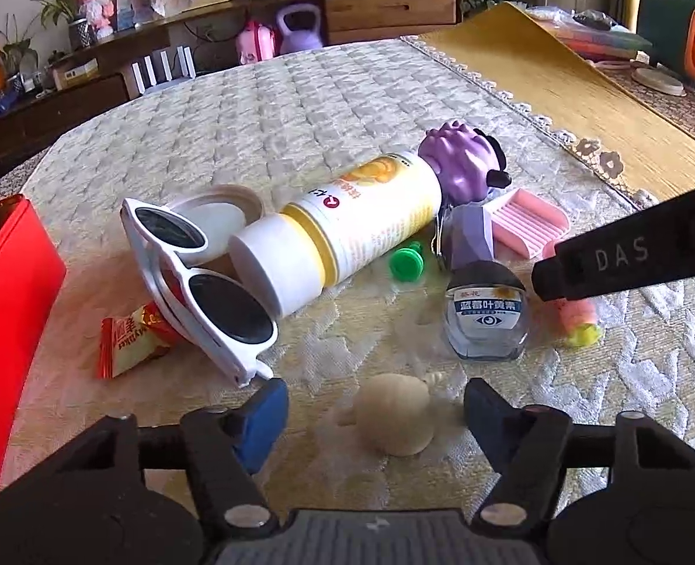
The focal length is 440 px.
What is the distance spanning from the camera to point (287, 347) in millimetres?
192

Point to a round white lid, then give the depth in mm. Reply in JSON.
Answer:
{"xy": [223, 212], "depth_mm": 243}

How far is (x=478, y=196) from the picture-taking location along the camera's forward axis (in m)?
0.239

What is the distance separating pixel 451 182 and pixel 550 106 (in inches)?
9.11

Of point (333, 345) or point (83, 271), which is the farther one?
point (83, 271)

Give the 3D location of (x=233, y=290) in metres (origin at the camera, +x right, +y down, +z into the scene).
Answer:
(-0.050, 0.004, 0.189)

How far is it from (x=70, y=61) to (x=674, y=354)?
6.783 ft

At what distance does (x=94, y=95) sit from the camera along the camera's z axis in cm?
147.8

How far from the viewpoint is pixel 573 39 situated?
498 millimetres

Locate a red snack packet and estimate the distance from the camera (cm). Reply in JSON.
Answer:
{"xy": [133, 340], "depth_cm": 18.4}

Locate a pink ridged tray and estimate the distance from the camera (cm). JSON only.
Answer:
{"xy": [527, 224], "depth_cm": 23.4}

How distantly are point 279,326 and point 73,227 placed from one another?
22.1cm

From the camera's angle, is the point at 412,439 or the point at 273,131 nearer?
the point at 412,439

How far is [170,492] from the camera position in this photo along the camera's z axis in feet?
0.480

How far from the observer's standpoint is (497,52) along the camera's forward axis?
51.8cm

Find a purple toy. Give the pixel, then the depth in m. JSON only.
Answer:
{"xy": [460, 165], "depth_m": 0.230}

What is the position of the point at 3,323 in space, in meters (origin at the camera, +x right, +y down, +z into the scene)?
(-0.185, 0.021, 0.180)

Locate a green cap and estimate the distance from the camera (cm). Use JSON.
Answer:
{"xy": [407, 262], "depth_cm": 20.8}

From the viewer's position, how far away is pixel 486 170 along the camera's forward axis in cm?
23.1

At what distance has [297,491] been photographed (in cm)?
14.3

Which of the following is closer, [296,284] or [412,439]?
[412,439]

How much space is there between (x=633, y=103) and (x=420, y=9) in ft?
4.313

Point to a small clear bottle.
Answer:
[486, 317]
